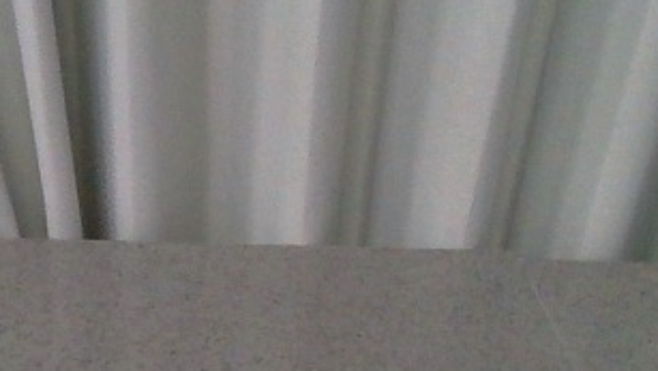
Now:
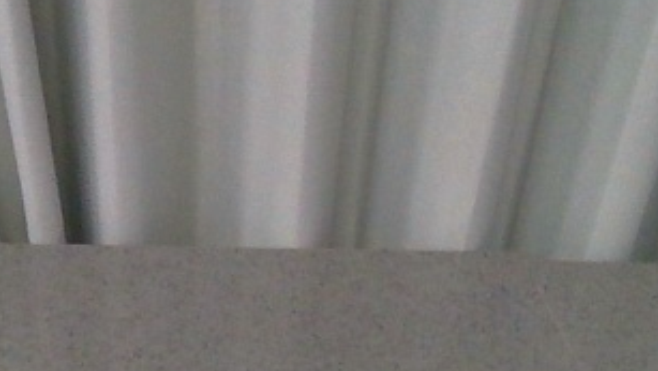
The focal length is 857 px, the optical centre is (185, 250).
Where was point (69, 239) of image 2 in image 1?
[87, 234]
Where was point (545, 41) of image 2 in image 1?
[538, 50]
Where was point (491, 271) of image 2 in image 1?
[488, 267]
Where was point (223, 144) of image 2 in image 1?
[234, 146]
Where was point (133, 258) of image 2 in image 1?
[148, 253]
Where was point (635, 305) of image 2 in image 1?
[624, 300]
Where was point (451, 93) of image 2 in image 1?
[449, 98]
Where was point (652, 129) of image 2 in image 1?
[640, 133]
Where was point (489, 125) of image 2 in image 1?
[485, 128]
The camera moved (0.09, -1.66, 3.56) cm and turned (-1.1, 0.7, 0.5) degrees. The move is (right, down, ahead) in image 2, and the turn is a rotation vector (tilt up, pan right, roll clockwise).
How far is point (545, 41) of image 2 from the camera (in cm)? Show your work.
In image 1: (538, 50)
Lens distortion: small
With the camera's turn undone = (538, 50) rotated by (1.1, -0.7, -0.5) degrees = (526, 31)
Parallax in x = 526 - 545 = -19 px
Pixels from centre = 526 - 185 = 341 px
Depth = (focal length * move right - pixels from centre * move ahead) / parallax = (857 * 0.09 - 341 * 3.56) / (-19) = (77.13 - 1213.96) / (-19) = -1136.83 / (-19) = 59.8 cm
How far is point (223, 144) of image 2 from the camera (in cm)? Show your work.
In image 1: (234, 146)
Lens distortion: small
With the camera's turn undone = (234, 146) rotated by (1.1, -0.7, -0.5) degrees = (223, 129)
Parallax in y = 129 - 144 = -15 px
Pixels from centre = 129 - 250 = -121 px
Depth = (focal length * move down - pixels from centre * move ahead) / parallax = (857 * (-1.66) - (-121) * 3.56) / (-15) = (-1422.62 - (-430.76)) / (-15) = -991.86 / (-15) = 66.1 cm
